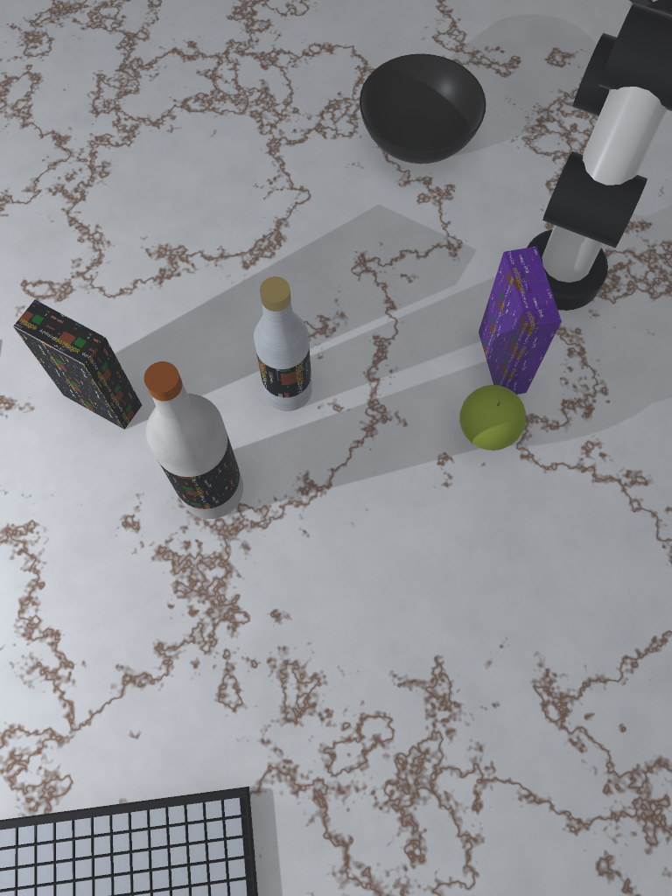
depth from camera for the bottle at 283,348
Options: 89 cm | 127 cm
89 cm
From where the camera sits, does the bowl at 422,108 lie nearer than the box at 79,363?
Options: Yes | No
No
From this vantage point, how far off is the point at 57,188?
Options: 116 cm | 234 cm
116 cm
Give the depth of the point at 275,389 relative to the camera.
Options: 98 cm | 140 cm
98 cm
